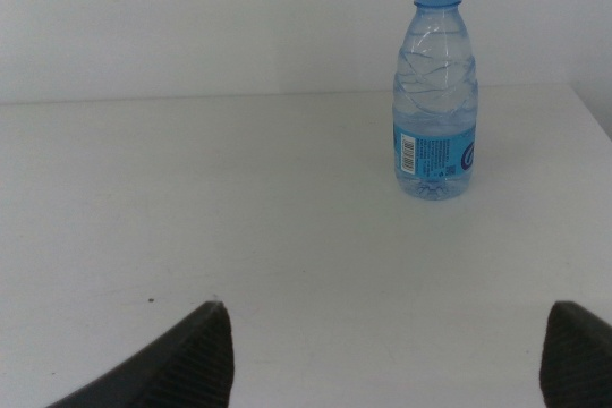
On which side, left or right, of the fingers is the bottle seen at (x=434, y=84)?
Right.
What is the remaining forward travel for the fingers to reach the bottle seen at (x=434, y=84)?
Roughly 27.0 cm.
